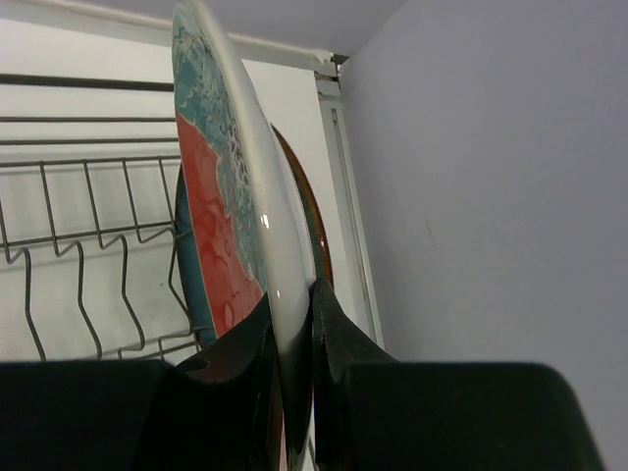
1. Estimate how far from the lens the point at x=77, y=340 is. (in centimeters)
It's about 30.8 cm away.
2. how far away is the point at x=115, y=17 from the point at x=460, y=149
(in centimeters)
Roughly 36.8 cm in a straight line.
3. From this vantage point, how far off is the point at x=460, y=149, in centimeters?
Roughly 39.4 cm.
